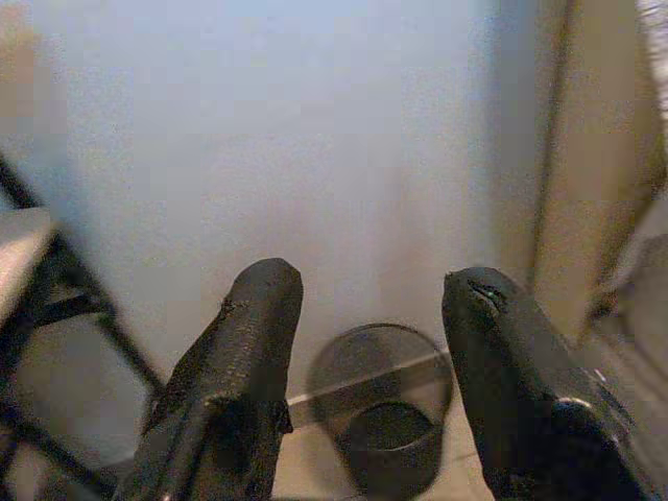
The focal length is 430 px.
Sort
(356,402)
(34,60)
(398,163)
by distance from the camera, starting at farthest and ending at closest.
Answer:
(356,402)
(398,163)
(34,60)

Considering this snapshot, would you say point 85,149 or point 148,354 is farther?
point 148,354

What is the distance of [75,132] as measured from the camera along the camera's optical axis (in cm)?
48.2

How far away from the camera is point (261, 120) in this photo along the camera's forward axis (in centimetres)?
52.7

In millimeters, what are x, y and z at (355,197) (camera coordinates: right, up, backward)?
(25, 77, -622)

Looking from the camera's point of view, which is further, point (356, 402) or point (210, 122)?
point (356, 402)

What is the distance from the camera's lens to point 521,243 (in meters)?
0.747

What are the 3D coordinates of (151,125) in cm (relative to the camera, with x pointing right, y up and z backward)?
(-22.0, 14.7, -50.0)

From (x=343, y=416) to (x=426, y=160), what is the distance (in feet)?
1.836

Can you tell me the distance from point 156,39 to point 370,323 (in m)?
0.553

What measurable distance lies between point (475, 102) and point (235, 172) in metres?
0.338

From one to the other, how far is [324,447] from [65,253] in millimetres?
619

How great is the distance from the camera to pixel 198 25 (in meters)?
0.454

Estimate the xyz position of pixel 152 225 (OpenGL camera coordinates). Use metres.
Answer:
(-0.248, 0.032, -0.566)

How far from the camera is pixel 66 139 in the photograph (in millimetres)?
483

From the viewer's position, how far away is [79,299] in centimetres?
55.0

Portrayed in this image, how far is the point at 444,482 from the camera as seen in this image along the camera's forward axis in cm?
79.4

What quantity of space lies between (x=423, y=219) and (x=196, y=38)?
15.84 inches

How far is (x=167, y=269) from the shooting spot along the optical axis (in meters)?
0.604

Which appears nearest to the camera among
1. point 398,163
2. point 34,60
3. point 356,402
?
point 34,60

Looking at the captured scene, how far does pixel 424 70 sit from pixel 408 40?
0.143 ft

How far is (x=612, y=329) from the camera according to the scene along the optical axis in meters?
0.676

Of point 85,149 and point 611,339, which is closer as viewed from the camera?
point 85,149
